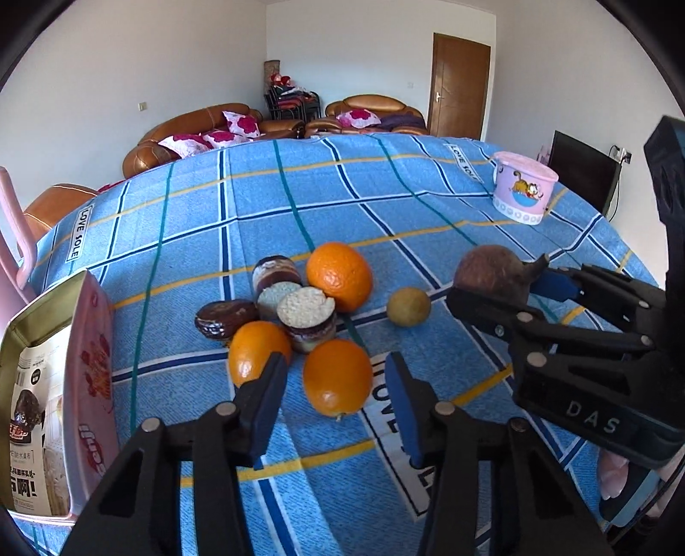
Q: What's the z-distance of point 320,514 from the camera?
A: It's 8.6 centimeters away.
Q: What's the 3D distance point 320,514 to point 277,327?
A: 9.9 centimeters or so.
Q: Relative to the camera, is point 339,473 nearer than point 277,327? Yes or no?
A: Yes.
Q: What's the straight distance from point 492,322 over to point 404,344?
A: Best guess: 6.9 centimeters.
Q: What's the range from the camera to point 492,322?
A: Roughly 9.8 centimeters from the viewpoint.
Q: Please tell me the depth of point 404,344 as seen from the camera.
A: Roughly 16.0 centimeters from the viewpoint.
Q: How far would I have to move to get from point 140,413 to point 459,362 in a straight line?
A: Around 20.4 centimeters, point to point.
